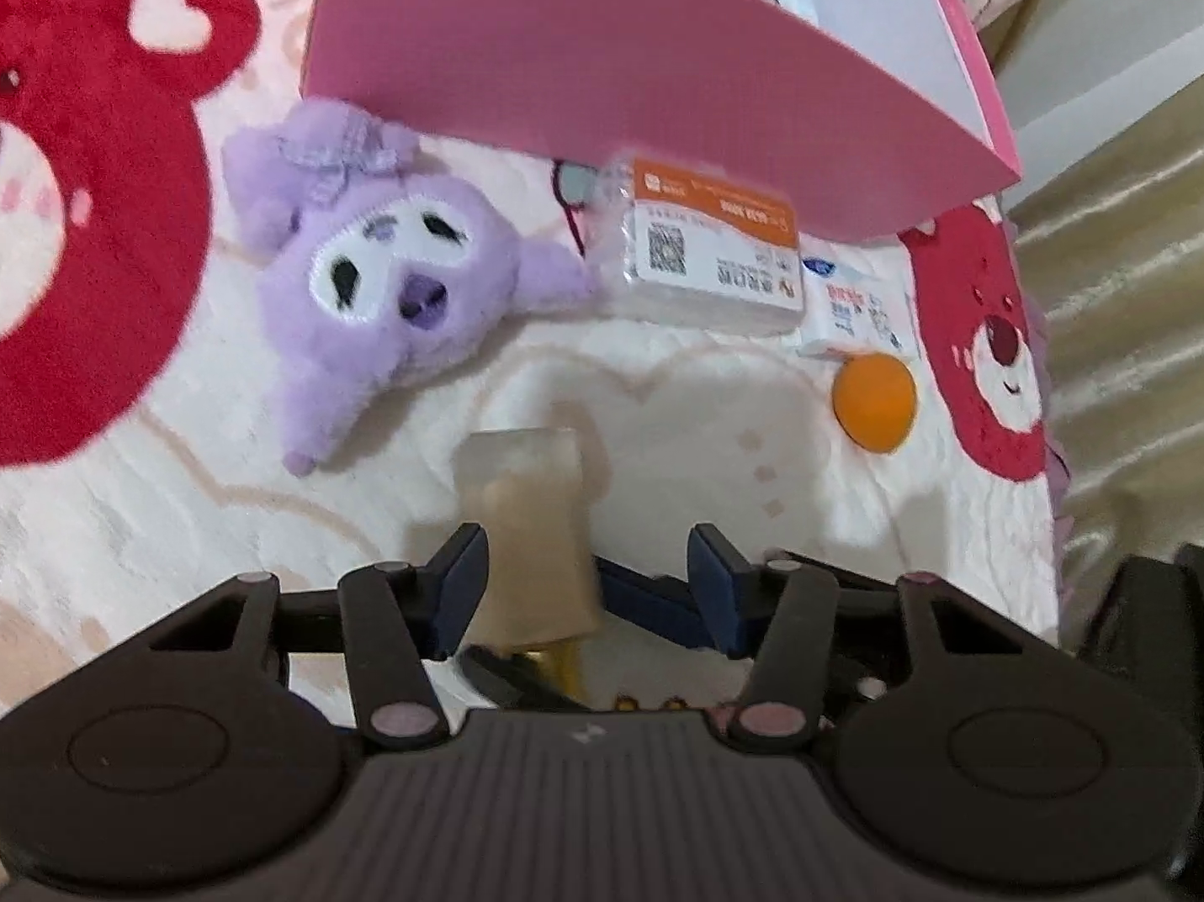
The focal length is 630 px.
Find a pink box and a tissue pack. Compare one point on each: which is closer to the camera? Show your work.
Pink box: pixel (578, 33), depth: about 15.3 cm
Tissue pack: pixel (705, 251), depth: about 21.6 cm
Compare the depths: 15.3 < 21.6
Closer: pink box
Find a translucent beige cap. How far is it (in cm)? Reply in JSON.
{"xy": [532, 536], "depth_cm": 15.9}
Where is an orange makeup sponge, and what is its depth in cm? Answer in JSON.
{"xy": [872, 398], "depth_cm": 25.3}
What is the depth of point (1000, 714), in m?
0.05
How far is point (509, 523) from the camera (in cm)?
15.9
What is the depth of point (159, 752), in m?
0.05
